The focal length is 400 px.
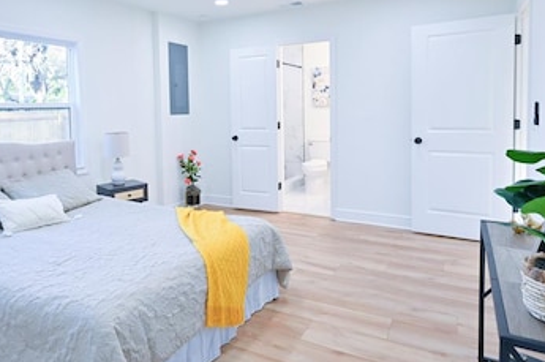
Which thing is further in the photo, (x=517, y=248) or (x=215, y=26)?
(x=215, y=26)

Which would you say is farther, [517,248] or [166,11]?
[166,11]

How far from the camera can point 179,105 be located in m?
5.22

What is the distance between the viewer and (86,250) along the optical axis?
217 centimetres

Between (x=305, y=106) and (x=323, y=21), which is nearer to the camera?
(x=323, y=21)

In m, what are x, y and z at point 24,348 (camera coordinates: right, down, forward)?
(-1.07, 0.71, 1.64)

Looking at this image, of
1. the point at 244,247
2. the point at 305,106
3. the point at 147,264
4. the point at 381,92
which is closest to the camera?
the point at 147,264

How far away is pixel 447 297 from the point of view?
10.3 ft

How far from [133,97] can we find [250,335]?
10.2 feet

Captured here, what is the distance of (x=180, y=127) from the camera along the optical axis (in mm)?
5288

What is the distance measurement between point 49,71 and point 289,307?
3054 millimetres

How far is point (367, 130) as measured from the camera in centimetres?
475

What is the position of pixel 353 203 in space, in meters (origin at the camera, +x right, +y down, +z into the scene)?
(0.89, 0.22, 4.94)

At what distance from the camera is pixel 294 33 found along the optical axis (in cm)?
488

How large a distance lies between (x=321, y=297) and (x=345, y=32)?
10.1 feet

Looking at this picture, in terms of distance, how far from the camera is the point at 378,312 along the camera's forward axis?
288cm

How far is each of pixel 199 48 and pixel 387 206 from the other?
324 centimetres

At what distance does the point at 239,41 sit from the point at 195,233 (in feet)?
11.5

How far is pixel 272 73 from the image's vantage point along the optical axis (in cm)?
506

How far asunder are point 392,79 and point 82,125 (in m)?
3.39

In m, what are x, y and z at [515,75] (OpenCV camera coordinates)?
(2.19, -1.02, 3.94)

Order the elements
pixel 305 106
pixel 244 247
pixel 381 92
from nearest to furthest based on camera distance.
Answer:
1. pixel 244 247
2. pixel 381 92
3. pixel 305 106

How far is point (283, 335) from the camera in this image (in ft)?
8.40
